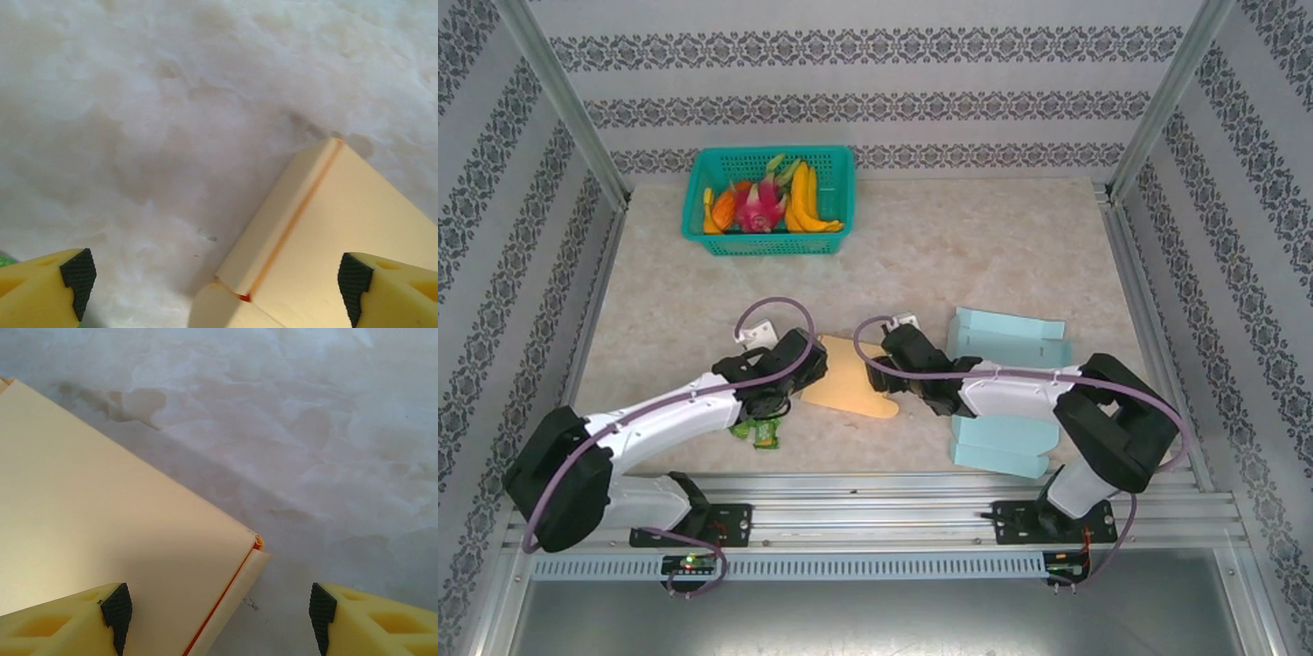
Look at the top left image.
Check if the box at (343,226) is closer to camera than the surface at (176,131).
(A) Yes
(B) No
A
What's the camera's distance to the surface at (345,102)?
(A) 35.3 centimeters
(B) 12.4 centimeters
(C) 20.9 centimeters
C
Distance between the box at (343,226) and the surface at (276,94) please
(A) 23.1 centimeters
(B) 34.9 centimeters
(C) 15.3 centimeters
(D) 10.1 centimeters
D
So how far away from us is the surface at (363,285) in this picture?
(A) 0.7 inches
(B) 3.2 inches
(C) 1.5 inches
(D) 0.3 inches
B
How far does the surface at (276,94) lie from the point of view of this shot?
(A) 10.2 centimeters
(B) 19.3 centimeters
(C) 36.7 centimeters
B
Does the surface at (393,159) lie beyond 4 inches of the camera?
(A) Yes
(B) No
A
